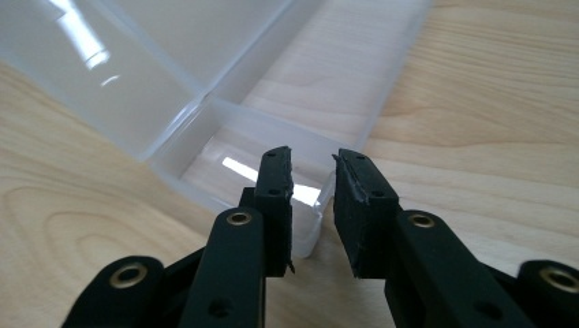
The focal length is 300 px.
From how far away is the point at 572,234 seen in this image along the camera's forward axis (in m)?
0.110

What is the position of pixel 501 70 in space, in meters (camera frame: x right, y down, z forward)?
(0.114, -0.050, 0.157)

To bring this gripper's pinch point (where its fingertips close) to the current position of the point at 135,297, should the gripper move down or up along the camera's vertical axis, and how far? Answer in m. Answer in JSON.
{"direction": "down", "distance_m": 0.017}

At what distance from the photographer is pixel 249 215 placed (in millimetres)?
73

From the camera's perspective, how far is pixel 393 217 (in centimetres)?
7.3

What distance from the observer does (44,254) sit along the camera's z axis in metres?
0.121

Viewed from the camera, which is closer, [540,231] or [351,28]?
[540,231]

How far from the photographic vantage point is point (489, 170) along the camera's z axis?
0.127 meters

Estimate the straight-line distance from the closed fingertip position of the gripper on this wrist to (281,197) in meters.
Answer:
0.039

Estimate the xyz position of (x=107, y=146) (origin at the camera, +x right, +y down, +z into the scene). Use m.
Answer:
(-0.092, -0.008, 0.149)

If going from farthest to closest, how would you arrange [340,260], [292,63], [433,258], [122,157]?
[292,63]
[122,157]
[340,260]
[433,258]

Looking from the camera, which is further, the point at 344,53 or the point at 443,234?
the point at 344,53

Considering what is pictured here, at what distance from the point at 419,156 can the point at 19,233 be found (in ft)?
0.583

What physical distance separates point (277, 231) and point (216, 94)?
10.7 centimetres

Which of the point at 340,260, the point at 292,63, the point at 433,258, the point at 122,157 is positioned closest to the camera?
the point at 433,258

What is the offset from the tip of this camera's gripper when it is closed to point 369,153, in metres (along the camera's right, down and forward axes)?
(0.028, -0.011, 0.023)

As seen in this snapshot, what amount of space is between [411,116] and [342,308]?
94 millimetres

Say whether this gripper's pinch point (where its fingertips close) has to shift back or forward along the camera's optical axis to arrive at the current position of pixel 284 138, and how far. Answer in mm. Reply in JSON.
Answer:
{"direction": "forward", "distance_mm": 27}

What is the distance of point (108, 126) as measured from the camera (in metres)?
0.155

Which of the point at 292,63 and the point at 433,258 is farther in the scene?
the point at 292,63

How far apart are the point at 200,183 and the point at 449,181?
109mm

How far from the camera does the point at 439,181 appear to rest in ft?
0.413

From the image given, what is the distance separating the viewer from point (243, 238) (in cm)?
6.5

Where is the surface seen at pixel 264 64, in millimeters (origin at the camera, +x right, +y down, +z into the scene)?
(-14, -57, 171)

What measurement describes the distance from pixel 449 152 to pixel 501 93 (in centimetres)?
4.9

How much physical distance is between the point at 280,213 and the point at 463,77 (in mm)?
138

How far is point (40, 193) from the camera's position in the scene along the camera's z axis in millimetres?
137
